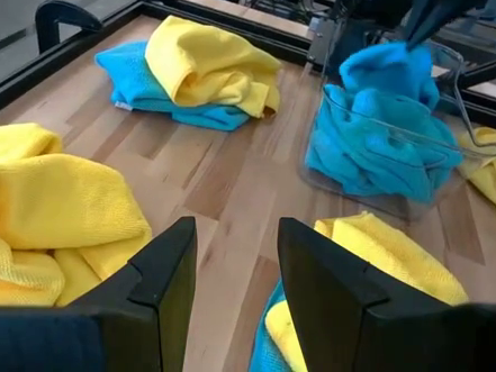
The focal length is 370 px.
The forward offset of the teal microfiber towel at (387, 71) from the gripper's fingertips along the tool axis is 34.0 centimetres.
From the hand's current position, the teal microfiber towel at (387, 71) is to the right.
